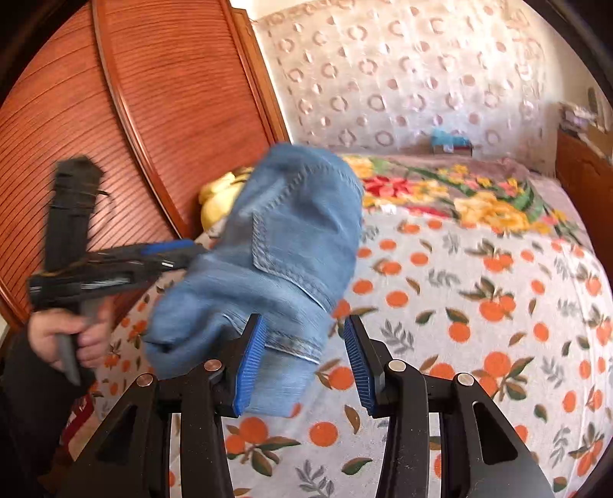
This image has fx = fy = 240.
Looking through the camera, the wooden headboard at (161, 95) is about 0.604 m away.
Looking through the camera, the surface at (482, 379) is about 0.141 m away.
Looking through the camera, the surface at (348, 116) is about 1.687 m away.
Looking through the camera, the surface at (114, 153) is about 0.555 m away.
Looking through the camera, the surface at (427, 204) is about 0.774 m away.
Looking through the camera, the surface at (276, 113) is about 1.842 m away.
